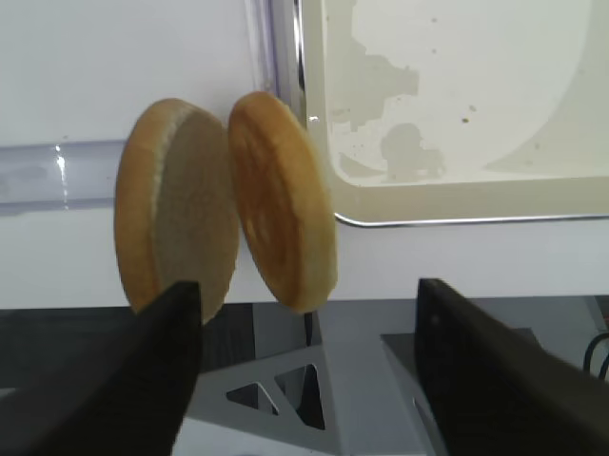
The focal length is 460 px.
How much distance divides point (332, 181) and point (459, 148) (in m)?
0.06

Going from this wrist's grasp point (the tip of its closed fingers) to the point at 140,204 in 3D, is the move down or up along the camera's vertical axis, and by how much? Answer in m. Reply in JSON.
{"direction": "up", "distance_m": 0.028}

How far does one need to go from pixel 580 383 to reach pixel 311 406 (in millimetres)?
401

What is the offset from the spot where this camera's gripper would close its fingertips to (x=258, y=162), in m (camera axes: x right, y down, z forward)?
(-0.019, -0.044, 0.052)

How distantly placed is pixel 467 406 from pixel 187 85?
0.18 metres

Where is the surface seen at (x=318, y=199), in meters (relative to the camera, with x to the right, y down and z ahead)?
(0.004, -0.002, 0.152)

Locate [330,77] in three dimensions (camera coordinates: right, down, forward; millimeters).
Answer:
(11, -59, 212)

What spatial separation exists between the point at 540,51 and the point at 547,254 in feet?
0.35

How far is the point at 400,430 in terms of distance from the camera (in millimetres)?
439

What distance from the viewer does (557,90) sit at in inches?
8.31

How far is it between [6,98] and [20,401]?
0.20m

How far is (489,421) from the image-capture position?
7.8 centimetres

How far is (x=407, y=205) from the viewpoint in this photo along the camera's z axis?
0.22m

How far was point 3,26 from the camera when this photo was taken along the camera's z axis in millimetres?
208

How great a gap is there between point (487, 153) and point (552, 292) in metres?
0.09

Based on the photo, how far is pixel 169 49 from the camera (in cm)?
21.0

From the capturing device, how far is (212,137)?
0.19 metres

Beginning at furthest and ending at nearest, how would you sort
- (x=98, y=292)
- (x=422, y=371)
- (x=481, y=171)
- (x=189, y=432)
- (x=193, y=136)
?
1. (x=189, y=432)
2. (x=98, y=292)
3. (x=481, y=171)
4. (x=193, y=136)
5. (x=422, y=371)

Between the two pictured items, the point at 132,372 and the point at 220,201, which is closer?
the point at 132,372

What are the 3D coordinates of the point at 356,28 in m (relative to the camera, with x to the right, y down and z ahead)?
(0.022, -0.077, 0.203)

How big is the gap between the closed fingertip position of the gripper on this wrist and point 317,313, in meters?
0.43

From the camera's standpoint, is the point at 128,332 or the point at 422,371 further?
the point at 422,371

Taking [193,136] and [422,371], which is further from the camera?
[193,136]

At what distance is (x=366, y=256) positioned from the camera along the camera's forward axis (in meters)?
0.25

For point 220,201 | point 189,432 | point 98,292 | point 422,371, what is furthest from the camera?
point 189,432

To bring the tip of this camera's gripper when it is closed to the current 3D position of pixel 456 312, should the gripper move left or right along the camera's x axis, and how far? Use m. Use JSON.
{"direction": "right", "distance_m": 0.030}

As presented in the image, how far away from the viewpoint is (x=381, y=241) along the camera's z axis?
248 mm
